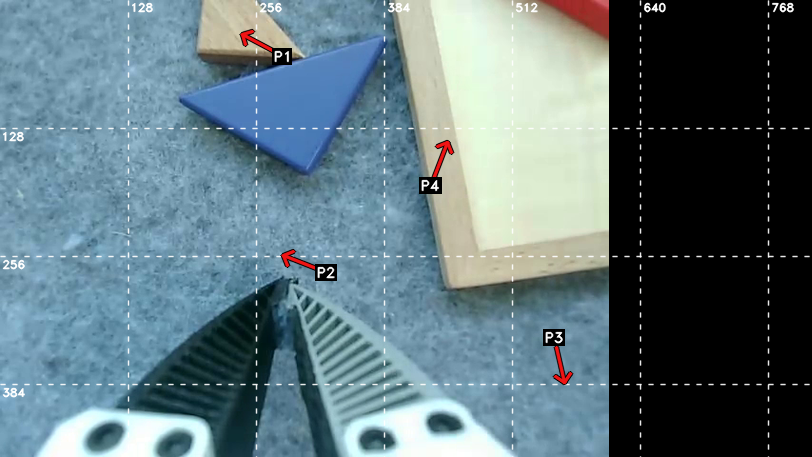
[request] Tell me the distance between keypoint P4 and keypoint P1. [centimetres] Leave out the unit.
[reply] 7
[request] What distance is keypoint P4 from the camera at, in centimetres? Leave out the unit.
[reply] 12
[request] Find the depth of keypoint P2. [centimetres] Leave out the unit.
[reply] 13
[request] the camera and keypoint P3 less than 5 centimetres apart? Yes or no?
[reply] no
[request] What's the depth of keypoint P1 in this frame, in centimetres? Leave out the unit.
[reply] 13
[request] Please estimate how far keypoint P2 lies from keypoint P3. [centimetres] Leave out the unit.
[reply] 9
